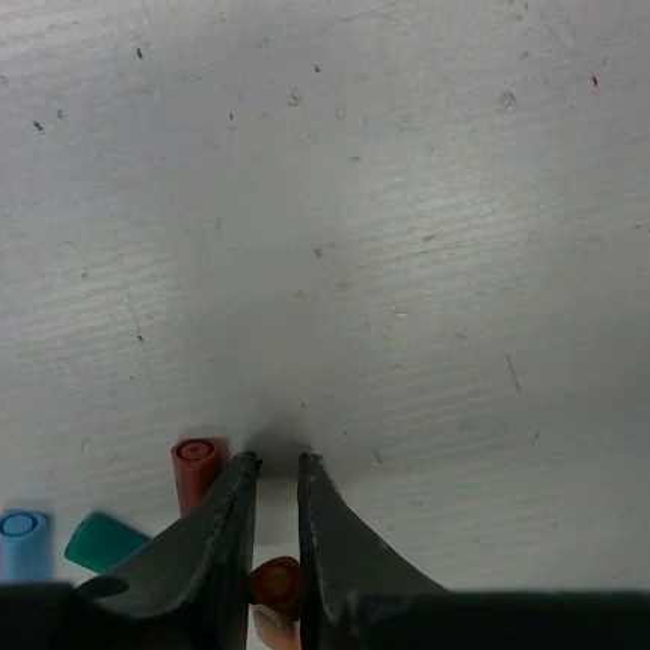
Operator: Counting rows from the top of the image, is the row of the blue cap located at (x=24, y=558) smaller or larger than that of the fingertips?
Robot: larger
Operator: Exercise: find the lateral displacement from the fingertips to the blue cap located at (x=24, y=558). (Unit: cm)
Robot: left: 6.8
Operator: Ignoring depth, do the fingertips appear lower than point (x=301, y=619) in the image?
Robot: no
